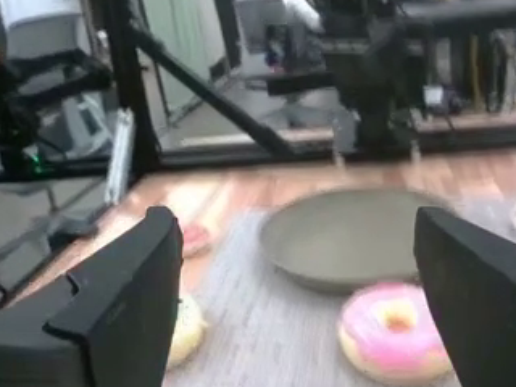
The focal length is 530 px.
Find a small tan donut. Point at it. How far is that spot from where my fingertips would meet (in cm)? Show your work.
Where the fingertips would meet: pixel (300, 226), depth ≈ 10.9 cm
Small tan donut: pixel (189, 332), depth ≈ 39.1 cm
Forward = object depth - fingertip depth = 39.1 - 10.9 = 28.2 cm
Right of the fingertips ≈ -5.6 cm
Down from the fingertips ≈ 12.8 cm
Straight-line distance = √(forward² + right² + down²) = √(28.2² + (-5.6)² + 12.8²) = 31.5 cm
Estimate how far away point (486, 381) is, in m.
0.081
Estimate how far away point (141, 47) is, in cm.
77.6
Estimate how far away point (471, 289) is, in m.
0.084
